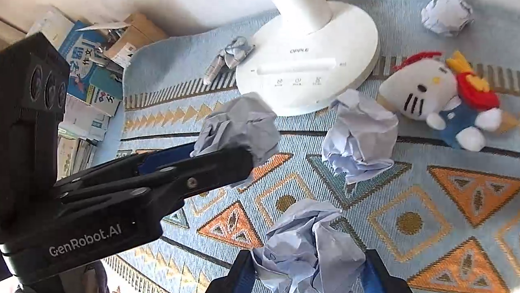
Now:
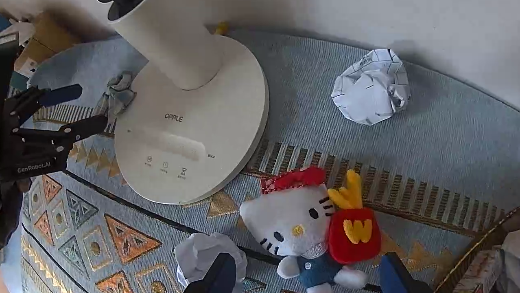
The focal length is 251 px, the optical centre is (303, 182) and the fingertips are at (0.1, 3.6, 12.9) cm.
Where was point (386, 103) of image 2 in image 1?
[462, 10]
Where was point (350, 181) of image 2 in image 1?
[458, 55]
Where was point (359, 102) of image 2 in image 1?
[444, 15]
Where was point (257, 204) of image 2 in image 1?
[394, 77]
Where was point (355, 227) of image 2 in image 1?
[476, 80]
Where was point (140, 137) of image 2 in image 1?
[266, 71]
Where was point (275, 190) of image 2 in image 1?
[407, 64]
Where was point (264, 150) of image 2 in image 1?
[383, 62]
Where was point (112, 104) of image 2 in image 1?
[229, 59]
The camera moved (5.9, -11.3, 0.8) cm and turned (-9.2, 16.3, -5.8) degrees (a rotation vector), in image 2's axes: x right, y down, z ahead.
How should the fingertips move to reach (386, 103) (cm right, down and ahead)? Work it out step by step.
In image 1: (462, 10)
Lens distortion: too large to triangulate
Depth by eye ≈ 15.5 cm
Right of the camera ≈ 5.5 cm
Down from the camera ≈ -5.3 cm
Offset = (right, down, depth) − fingertips = (5.5, -5.3, 15.5) − (0.1, 3.6, 12.9) = (5.4, -8.9, 2.6) cm
Would the fingertips close on that exact spot? no
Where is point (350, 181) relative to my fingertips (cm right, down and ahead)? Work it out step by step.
In image 1: (458, 55)
Lens distortion: too large to triangulate
Depth by eye ≈ 16.6 cm
Right of the camera = (x − centre x) × depth ÷ focal length = (350 − 303) × 16.6 ÷ 251 = 3.1 cm
Down from the camera = (y − centre y) × depth ÷ focal length = (181 − 182) × 16.6 ÷ 251 = -0.1 cm
Offset = (right, down, depth) − fingertips = (3.1, -0.1, 16.6) − (0.1, 3.6, 12.9) = (3.0, -3.7, 3.7) cm
Would the fingertips close on that exact spot? no
